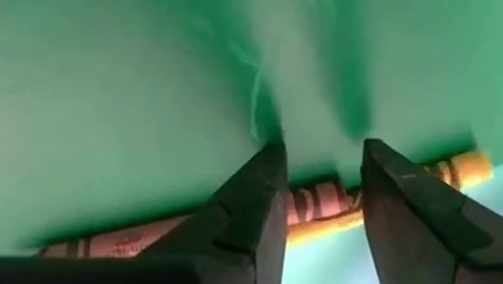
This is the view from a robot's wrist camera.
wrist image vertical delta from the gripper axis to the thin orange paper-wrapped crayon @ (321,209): 1.4 centimeters down
